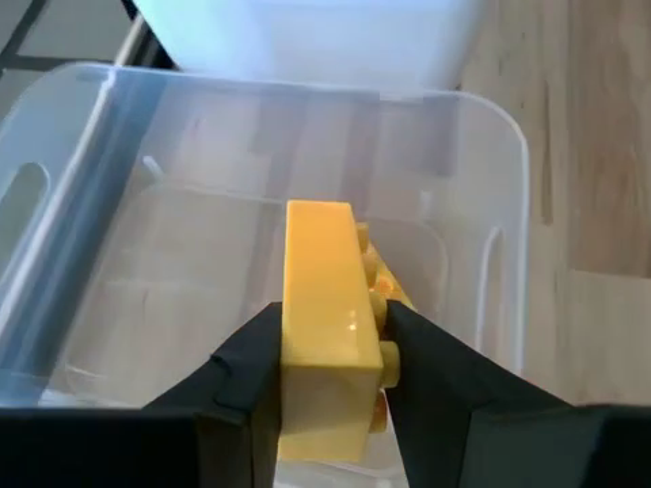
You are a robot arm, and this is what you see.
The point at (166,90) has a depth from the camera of 0.265 m.
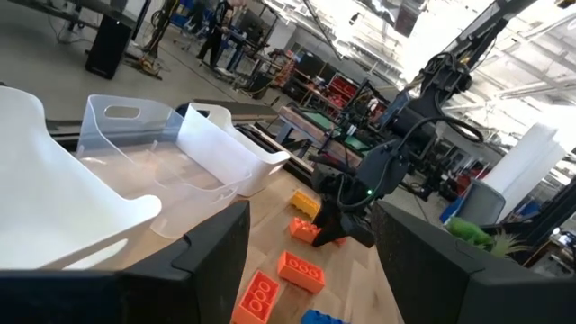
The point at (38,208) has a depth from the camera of 0.270 m.
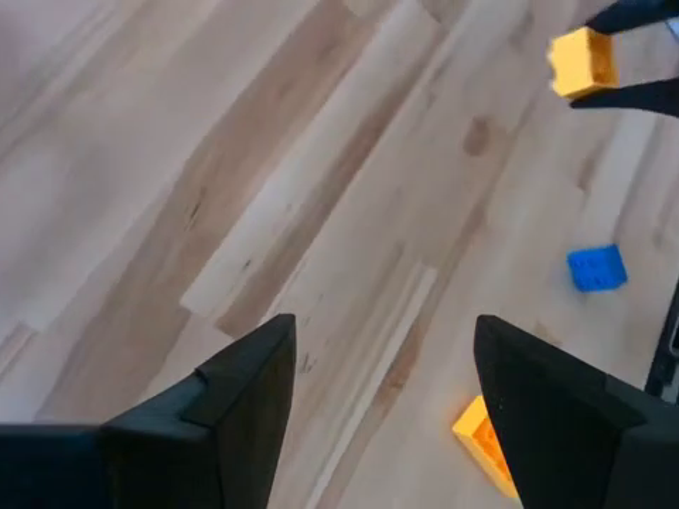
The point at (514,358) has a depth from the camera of 0.085 m.
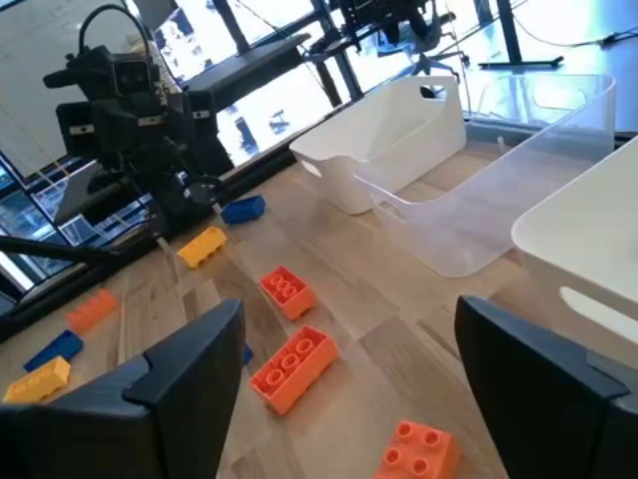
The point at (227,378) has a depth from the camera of 0.090 m.
